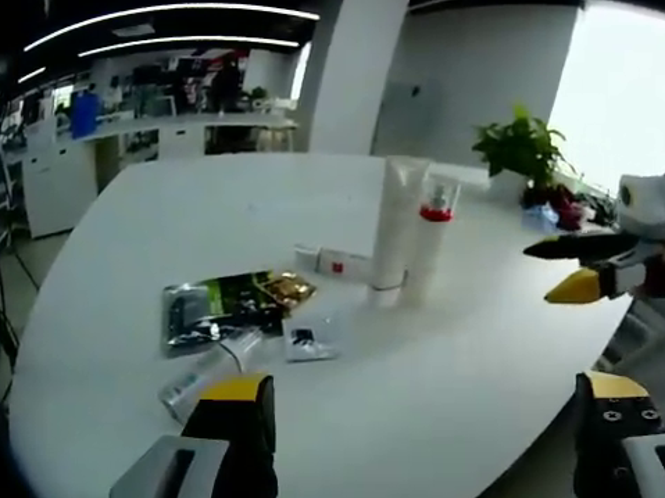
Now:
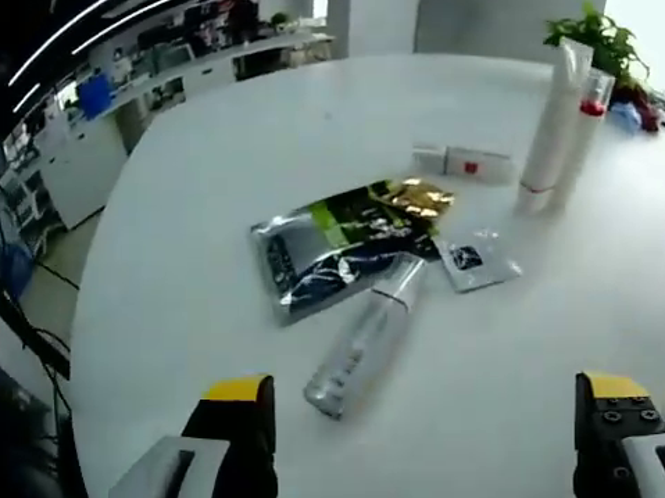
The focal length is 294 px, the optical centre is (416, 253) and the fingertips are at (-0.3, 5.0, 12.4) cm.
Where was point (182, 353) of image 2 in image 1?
[98, 359]
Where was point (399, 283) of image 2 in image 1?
[242, 346]
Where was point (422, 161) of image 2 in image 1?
[301, 258]
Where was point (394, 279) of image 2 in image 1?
[237, 340]
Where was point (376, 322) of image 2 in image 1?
[214, 364]
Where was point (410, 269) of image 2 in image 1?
[253, 339]
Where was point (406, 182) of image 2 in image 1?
[284, 274]
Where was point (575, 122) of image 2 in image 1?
[415, 229]
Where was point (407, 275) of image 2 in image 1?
[250, 342]
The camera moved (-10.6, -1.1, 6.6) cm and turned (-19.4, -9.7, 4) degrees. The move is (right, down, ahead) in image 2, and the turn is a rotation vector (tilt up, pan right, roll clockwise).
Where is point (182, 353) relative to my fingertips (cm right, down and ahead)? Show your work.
Same point in image 1: (98, 359)
Lens distortion: too large to triangulate
Estimated depth ≈ 16.1 cm
Right of the camera ≈ -17.8 cm
Down from the camera ≈ 7.6 cm
From the fingertips = (right, down, depth) − fingertips = (-17.8, 7.6, 16.1) − (-0.3, 5.0, 12.4) = (-17.5, 2.6, 3.7) cm
Would closing now pinch that exact spot? no
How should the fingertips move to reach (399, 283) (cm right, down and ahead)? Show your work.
Same point in image 1: (242, 346)
Lens distortion: too large to triangulate
Estimated depth ≈ 19.7 cm
Right of the camera = (x − centre x) × depth ÷ focal length = (399 − 416) × 19.7 ÷ 294 = -1.1 cm
Down from the camera = (y − centre y) × depth ÷ focal length = (283 − 253) × 19.7 ÷ 294 = 2.0 cm
From the fingertips = (right, down, depth) − fingertips = (-1.1, 2.0, 19.7) − (-0.3, 5.0, 12.4) = (-0.8, -3.0, 7.3) cm
Would closing now pinch that exact spot? no
